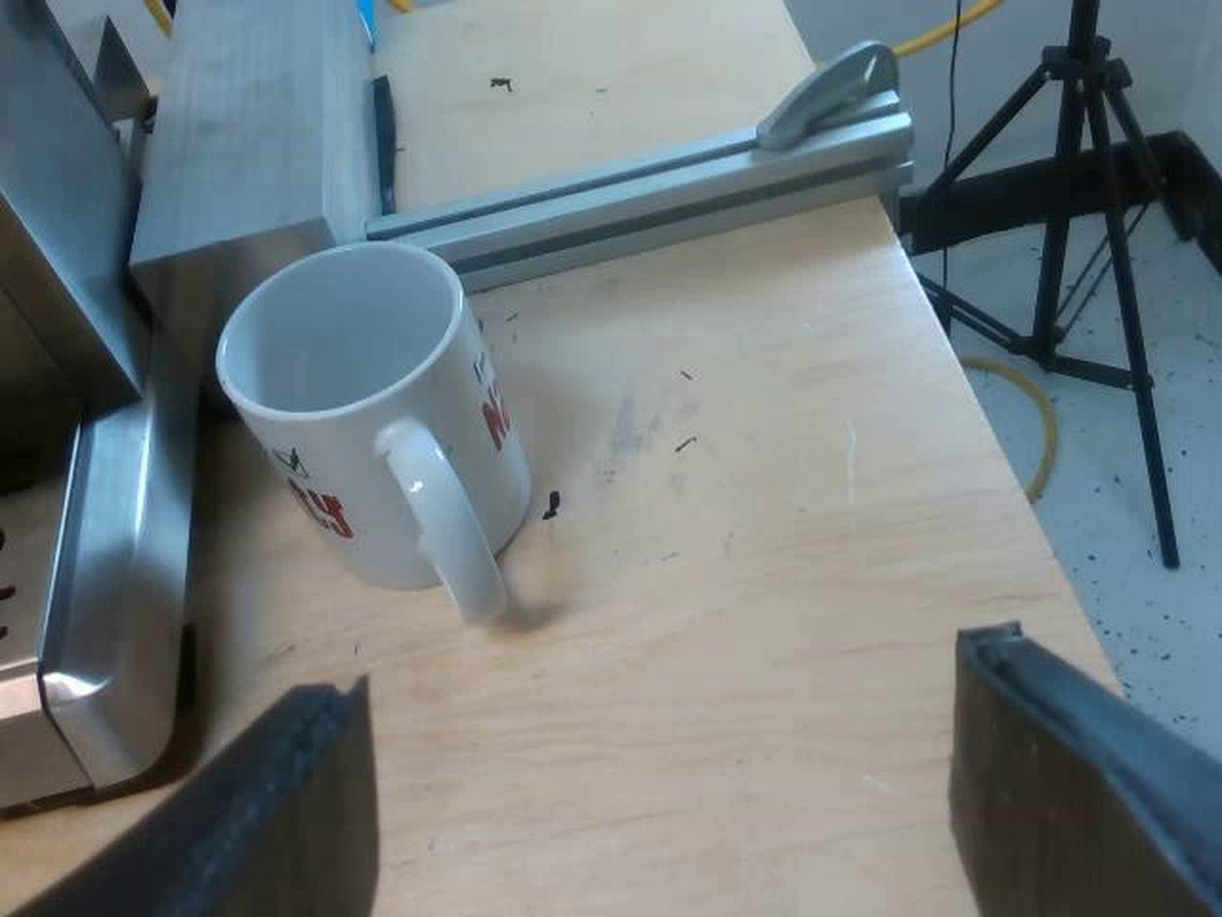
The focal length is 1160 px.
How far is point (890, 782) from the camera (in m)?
0.344
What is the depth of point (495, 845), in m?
0.353
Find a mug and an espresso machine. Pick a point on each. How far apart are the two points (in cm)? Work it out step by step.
Mug: pixel (354, 367), depth ≈ 42.6 cm
Espresso machine: pixel (100, 400), depth ≈ 43.1 cm
Offset across the image ≈ 9.4 cm
Depth offset = 43.1 - 42.6 = 0.5 cm
Total distance = √(offset across the image² + depth offset²) = √(9.4² + 0.5²) = 9.4 cm
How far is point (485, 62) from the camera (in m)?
0.663
